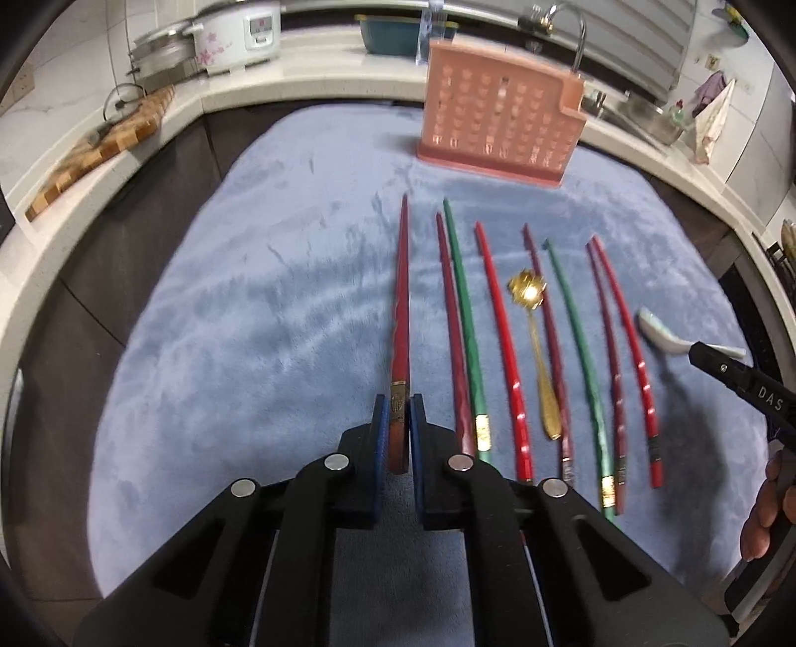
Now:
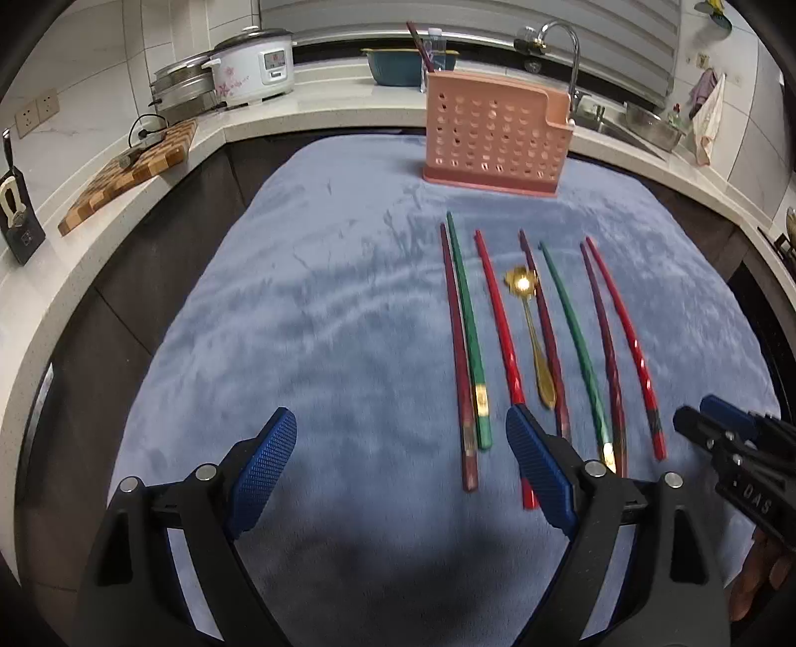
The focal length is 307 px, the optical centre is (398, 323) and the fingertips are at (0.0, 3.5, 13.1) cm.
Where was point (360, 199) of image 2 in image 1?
[345, 179]
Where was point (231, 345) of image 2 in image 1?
[197, 361]
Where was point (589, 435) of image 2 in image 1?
[590, 465]
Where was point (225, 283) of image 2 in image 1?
[192, 279]
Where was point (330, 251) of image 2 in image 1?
[309, 242]
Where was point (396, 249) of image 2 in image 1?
[386, 242]
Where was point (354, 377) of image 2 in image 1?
[339, 404]
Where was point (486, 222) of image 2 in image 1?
[487, 213]
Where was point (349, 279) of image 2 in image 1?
[332, 279]
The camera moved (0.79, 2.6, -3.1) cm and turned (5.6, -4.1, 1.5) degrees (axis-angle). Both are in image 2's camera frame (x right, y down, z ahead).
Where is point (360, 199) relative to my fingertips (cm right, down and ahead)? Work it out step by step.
Match in image 1: (345, 179)
Lens distortion: too large to triangulate
Depth by eye ≈ 32.6 cm
Right of the camera ≈ -4.3 cm
Down from the camera ≈ -14.0 cm
Offset = (right, down, depth) − fingertips = (-4.3, -14.0, 32.6) − (0.0, 3.5, 13.1) = (-4.3, -17.5, 19.5) cm
If I closed now, would that point be between the fingertips? no
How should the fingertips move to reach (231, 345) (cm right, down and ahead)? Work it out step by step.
Match in image 1: (197, 361)
Lens distortion: significant, but it mostly cancels in the depth
Without the rotation = (197, 361) rotated by (-5.6, 4.1, -1.5) degrees = (225, 395)
Disparity in y = 395 − 345 = 50 px
Pixels from centre = 395 − 323 = 72 px
Depth = (focal length × move down − pixels from centre × move ahead) ÷ disparity = (307 × 2.6 − 72 × (-3.1)) ÷ 50 = (798.2 − (-223.2)) ÷ 50 = 1021.4 ÷ 50 = 20.4 cm
Right of the camera ≈ -12.5 cm
Down from the camera ≈ 1.7 cm
Offset = (right, down, depth) − fingertips = (-12.5, 1.7, 20.4) − (0.0, 3.5, 13.1) = (-12.5, -1.8, 7.3) cm
If I closed now, would that point be between the fingertips? no
